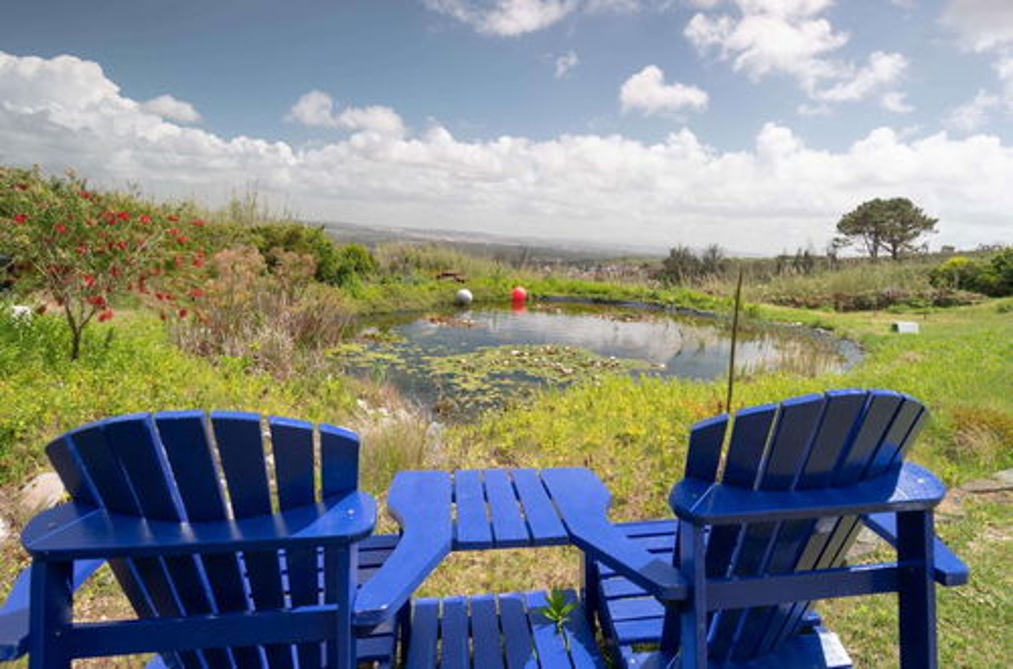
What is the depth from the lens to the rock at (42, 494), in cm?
270.9
